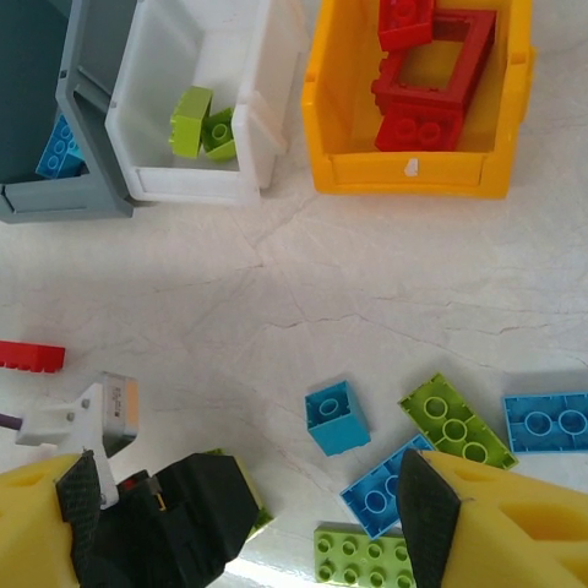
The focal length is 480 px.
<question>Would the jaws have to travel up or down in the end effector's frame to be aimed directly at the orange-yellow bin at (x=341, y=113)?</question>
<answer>Move up.</answer>
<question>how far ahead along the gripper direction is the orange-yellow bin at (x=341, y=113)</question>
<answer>The orange-yellow bin at (x=341, y=113) is 0.289 m ahead.</answer>
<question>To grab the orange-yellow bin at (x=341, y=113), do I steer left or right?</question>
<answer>Right for the orange-yellow bin at (x=341, y=113).</answer>
